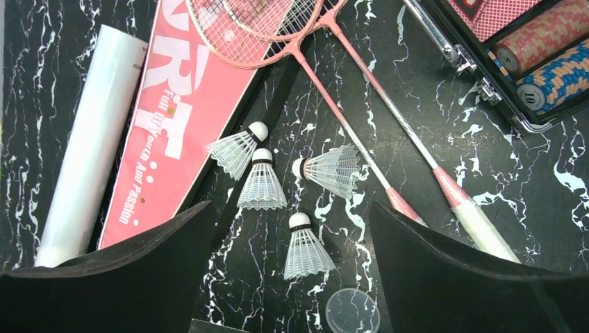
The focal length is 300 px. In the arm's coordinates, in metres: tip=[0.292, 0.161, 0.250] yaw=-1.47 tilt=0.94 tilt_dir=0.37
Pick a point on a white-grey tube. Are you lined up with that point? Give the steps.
White-grey tube: at (121, 50)
Spot straight below the gripper: (358, 192)
Gap right in the image ≈ -0.332 m
Gap up in the image ≈ 0.201 m
Image right, in the arm's axes = (cos(yaw), sin(yaw)) = (cos(-1.47), sin(-1.47)) = (0.101, -0.995)
Image up, in the arm's axes = (-sin(yaw), cos(yaw)) = (0.995, 0.101)
Move = gap right × image right + gap up × image up = -0.332 × (0.101, -0.995) + 0.201 × (0.995, 0.101) = (0.166, 0.351) m
New position = tip + move = (0.292, 0.161) + (0.166, 0.351) = (0.458, 0.512) m
Length of the move = √(0.166² + 0.351²) = 0.388 m
Lined up (within 0.02 m)? 0.388 ≥ 0.02, so no
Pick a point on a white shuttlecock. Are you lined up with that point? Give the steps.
White shuttlecock: at (232, 149)
Spot straight below the gripper: (358, 192)
Gap right in the image ≈ -0.148 m
Gap up in the image ≈ 0.051 m
Image right, in the arm's axes = (cos(yaw), sin(yaw)) = (cos(-1.47), sin(-1.47)) = (0.101, -0.995)
Image up, in the arm's axes = (-sin(yaw), cos(yaw)) = (0.995, 0.101)
Move = gap right × image right + gap up × image up = -0.148 × (0.101, -0.995) + 0.051 × (0.995, 0.101) = (0.036, 0.152) m
New position = tip + move = (0.292, 0.161) + (0.036, 0.152) = (0.328, 0.313) m
Length of the move = √(0.036² + 0.152²) = 0.156 m
Lined up (within 0.02 m)? 0.156 ≥ 0.02, so no
